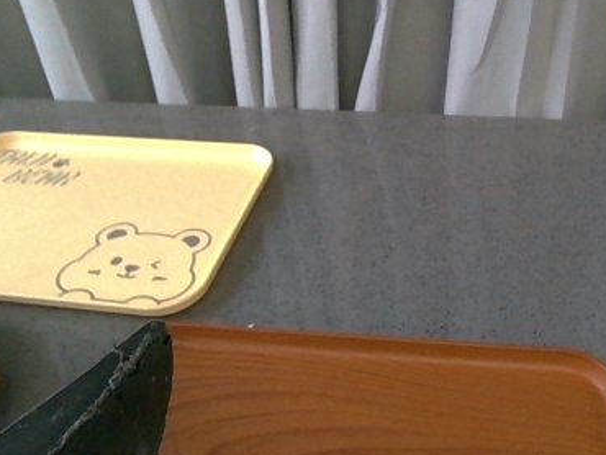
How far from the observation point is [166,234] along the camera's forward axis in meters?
0.541

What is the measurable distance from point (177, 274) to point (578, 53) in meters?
0.425

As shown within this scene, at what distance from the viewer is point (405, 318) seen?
17.20 inches

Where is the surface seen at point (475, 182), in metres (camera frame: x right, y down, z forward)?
(0.153, -0.040, 0.563)

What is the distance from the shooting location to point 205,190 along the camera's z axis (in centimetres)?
58.9

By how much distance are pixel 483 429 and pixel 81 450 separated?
0.318 metres

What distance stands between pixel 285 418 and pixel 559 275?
21.9 centimetres

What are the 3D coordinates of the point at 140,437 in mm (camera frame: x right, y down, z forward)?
(-21, 28, 92)

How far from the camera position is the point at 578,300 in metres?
0.432

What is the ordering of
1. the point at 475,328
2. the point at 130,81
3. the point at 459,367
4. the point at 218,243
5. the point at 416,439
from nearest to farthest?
the point at 416,439, the point at 459,367, the point at 475,328, the point at 218,243, the point at 130,81

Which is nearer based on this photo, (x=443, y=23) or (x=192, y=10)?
(x=443, y=23)

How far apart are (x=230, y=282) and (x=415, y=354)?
151 millimetres

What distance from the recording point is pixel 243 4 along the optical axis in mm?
649

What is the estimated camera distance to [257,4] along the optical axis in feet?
2.145

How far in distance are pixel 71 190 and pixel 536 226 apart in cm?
40.7

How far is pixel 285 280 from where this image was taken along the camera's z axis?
18.95 inches

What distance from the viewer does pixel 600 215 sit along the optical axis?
1.660 feet

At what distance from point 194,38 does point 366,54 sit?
7.46 inches

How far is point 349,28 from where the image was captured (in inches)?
25.77

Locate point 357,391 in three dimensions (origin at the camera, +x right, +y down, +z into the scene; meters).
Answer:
(0.033, 0.097, 0.389)

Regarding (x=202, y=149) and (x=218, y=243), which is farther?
(x=202, y=149)

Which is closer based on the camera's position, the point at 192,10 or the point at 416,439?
the point at 416,439

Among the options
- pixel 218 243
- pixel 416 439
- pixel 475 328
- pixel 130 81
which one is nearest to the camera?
pixel 416 439
